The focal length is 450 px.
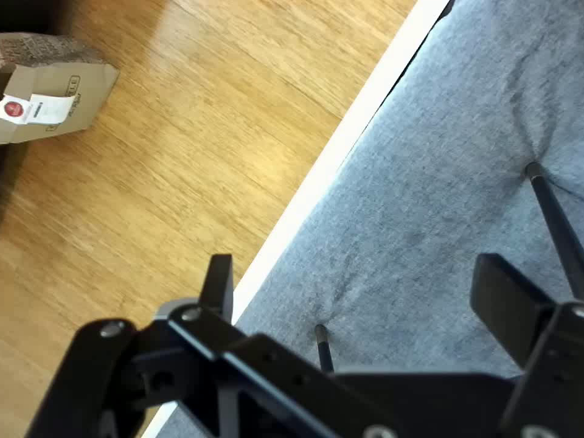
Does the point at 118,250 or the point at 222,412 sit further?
the point at 118,250

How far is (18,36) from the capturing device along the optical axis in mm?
1038

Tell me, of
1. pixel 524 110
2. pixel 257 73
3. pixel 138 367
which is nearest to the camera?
pixel 138 367

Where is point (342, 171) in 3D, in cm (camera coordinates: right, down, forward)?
(8.6, -8.1, 77.6)

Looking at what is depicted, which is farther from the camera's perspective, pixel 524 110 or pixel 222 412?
pixel 524 110

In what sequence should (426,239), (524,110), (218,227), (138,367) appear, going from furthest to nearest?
1. (218,227)
2. (426,239)
3. (524,110)
4. (138,367)

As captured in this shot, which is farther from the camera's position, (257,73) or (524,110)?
(257,73)

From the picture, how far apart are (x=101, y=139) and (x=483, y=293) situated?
1.425 meters

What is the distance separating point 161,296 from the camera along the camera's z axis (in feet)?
4.947

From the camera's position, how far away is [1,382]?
5.955ft

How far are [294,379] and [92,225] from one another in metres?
1.559

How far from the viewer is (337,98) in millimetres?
1209

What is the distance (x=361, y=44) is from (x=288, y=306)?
2.312 ft

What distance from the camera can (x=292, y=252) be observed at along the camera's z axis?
839 millimetres

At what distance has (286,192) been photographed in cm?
131.8

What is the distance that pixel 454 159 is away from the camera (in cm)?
71.5

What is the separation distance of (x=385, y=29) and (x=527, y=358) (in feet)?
3.743

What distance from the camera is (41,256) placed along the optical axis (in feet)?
5.162

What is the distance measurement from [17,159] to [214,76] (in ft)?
2.508

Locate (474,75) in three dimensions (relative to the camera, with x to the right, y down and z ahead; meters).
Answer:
(0.267, -0.211, 0.670)

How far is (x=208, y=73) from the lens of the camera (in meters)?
1.256

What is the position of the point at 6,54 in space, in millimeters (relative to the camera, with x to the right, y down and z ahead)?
(-636, -368, 968)

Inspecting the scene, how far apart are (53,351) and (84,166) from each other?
78.7cm
